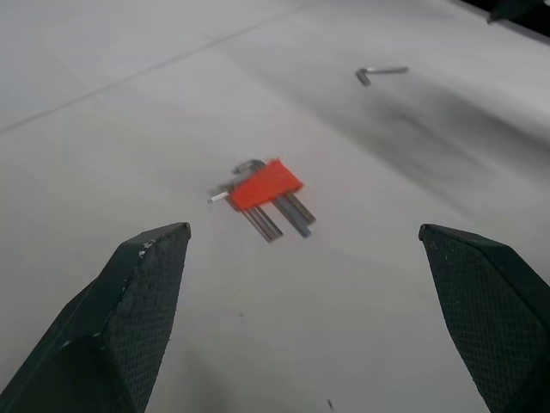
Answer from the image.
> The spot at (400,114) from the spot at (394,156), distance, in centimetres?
Roughly 6.6 centimetres in a straight line.
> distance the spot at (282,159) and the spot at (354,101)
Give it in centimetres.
Estimated: 11.5 centimetres.
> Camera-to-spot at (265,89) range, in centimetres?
It's about 31.3 centimetres away.
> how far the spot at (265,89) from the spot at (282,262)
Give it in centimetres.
It's about 17.9 centimetres.
